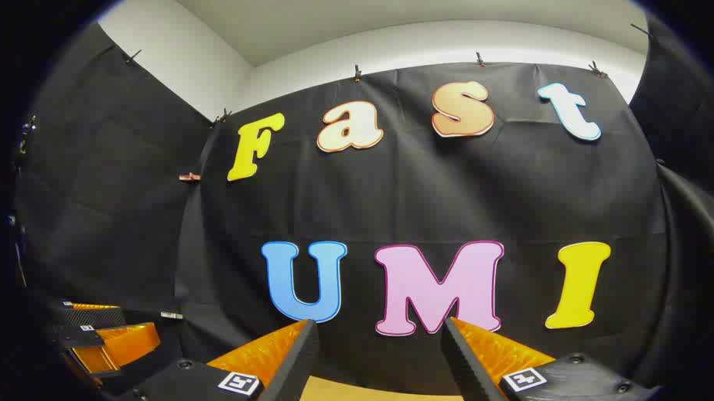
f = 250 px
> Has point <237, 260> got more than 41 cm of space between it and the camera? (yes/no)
yes
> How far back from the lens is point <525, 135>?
~62.0 cm
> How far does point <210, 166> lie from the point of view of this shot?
~106.7 cm
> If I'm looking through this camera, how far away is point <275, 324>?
~74.1 cm
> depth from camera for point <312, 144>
~88.5 cm
